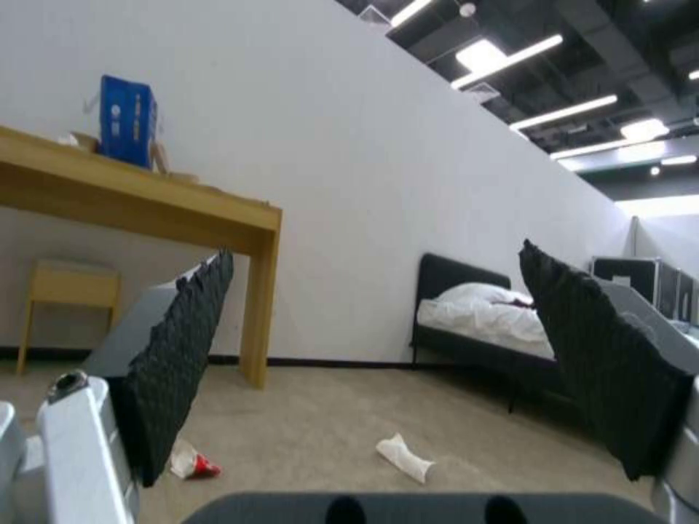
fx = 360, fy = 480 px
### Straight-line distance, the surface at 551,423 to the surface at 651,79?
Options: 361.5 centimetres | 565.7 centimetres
565.7 centimetres

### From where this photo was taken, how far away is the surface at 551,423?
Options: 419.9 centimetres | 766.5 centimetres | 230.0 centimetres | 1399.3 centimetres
230.0 centimetres

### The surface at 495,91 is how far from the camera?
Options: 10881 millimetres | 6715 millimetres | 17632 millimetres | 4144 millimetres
6715 millimetres

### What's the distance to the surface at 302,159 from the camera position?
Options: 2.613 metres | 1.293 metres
2.613 metres

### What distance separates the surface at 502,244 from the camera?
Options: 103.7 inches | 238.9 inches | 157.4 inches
157.4 inches

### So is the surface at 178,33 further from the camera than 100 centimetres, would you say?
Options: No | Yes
Yes

